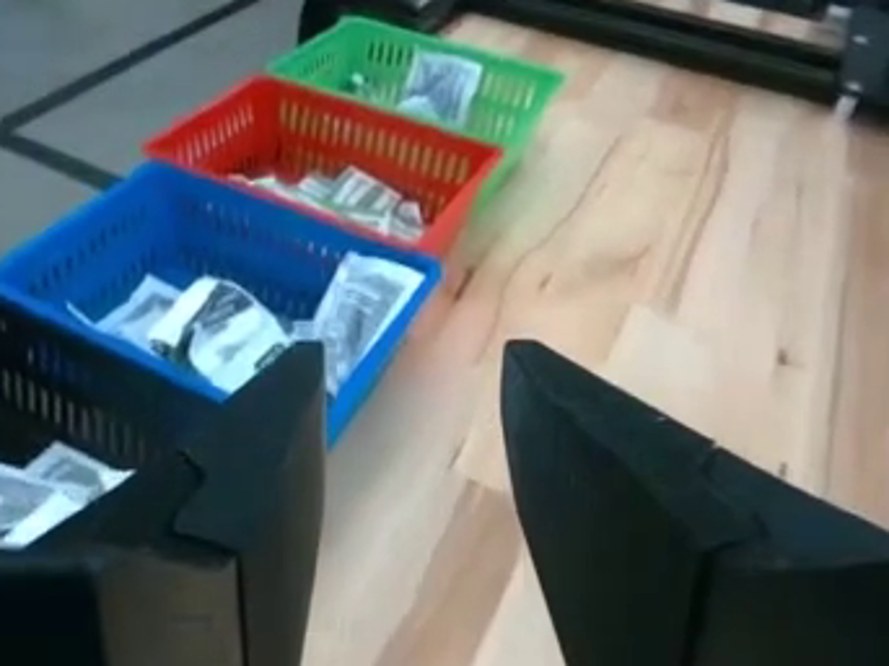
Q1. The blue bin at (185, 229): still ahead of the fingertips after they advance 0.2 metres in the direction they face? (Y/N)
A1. Y

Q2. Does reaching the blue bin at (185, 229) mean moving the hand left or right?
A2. left

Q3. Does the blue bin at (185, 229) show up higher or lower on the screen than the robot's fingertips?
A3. higher

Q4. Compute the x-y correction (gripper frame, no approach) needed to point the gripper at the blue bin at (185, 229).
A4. left: 0.088 metres and down: 0.081 metres

